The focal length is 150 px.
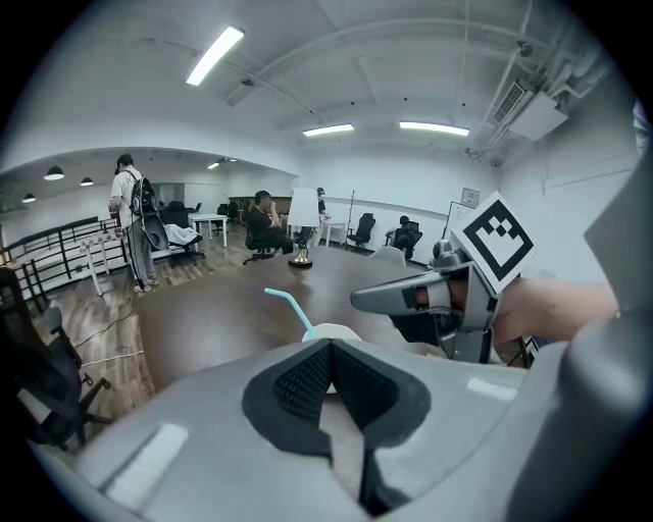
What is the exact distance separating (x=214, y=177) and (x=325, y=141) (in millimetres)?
4387

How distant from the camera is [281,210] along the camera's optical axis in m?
5.160

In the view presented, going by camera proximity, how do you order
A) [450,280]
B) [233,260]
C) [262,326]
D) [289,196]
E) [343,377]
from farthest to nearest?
[289,196], [233,260], [262,326], [450,280], [343,377]

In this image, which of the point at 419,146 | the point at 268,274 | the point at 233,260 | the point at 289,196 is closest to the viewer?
the point at 268,274

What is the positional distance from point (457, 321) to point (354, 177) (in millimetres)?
4525

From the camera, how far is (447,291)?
0.118m

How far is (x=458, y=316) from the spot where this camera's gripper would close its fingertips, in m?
0.121

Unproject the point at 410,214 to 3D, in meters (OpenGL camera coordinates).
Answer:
(2.065, 1.228, -3.522)

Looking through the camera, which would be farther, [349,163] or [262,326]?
[349,163]

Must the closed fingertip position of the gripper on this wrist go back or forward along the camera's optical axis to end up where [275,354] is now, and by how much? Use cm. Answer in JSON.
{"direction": "back", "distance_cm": 3.4}

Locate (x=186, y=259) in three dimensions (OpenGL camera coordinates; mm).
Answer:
(-2638, 70, -2261)

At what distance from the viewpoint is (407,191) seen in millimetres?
3388

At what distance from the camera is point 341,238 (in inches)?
178.47

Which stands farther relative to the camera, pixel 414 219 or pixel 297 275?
pixel 414 219

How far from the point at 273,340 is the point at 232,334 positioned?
10.1 cm

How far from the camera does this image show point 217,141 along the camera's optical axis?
2364 millimetres

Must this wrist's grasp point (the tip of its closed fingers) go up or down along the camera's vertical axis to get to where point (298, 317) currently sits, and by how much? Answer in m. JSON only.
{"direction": "down", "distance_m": 0.097}

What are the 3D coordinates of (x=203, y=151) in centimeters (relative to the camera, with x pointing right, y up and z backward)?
(-257.0, 230.8, -222.7)

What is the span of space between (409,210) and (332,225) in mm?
2023

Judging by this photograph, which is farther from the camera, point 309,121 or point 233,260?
point 309,121

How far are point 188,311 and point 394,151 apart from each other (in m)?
4.661

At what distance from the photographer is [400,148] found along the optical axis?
315.6cm

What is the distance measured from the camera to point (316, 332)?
25.2 centimetres

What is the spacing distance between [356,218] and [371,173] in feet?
4.230

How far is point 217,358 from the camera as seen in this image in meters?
0.240

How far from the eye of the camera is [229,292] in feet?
1.518

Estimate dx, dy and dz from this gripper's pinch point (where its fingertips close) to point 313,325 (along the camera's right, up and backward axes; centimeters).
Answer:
(-4.7, -11.0, -27.5)
